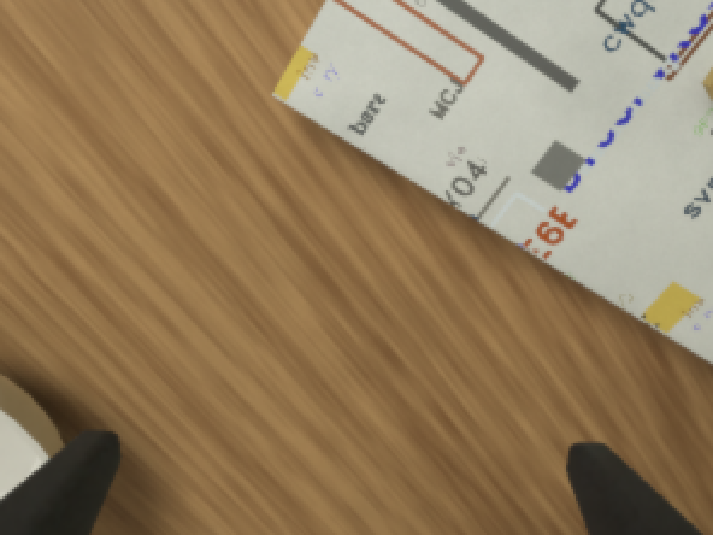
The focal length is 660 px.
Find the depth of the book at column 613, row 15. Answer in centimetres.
I'd say 17.2 cm.

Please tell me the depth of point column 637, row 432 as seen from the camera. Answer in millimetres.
Around 257 mm.

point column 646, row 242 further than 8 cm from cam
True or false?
true

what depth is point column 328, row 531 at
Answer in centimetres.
28.1 cm or so.

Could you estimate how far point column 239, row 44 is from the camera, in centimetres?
Point column 239, row 44 sits about 19.3 cm away.

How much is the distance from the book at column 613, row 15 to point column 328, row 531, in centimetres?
Estimated: 22.3 cm.

